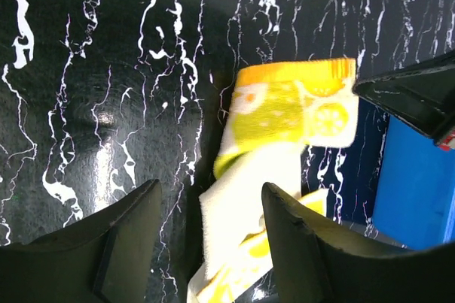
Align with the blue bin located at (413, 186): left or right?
right
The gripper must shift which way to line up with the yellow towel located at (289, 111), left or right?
right
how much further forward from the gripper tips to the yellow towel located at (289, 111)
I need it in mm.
140
